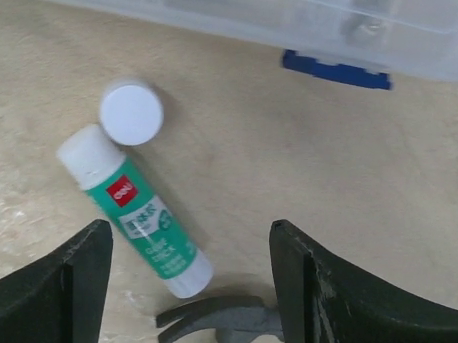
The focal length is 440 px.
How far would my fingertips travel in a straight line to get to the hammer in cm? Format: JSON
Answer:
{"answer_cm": 5.2}
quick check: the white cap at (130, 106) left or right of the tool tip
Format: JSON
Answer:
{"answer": "left"}
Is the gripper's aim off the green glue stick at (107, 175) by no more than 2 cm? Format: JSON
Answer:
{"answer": false}
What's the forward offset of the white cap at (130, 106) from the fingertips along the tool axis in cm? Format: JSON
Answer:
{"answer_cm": 2.9}
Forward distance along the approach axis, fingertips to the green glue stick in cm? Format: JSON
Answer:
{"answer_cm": 1.9}
